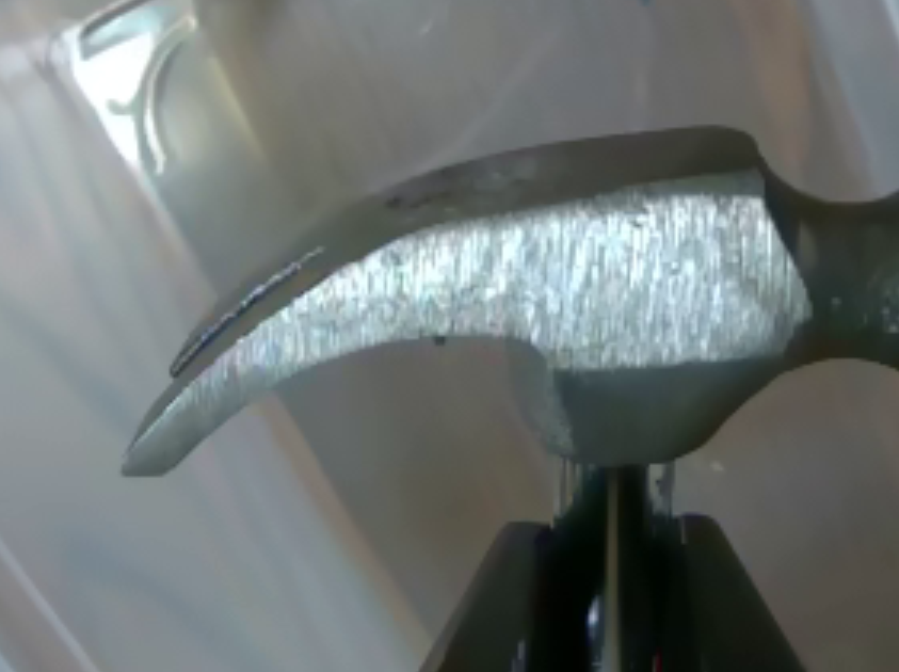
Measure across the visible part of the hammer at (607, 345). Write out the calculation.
Actual span: about 2.4 cm
Edge pixels: (585, 141), (621, 466)
Span in pixels = sqrt((621 - 585)^2 + (466 - 141)^2) = 327 px
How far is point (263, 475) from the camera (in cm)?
28.1
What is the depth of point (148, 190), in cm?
25.2
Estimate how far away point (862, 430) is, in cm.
26.2
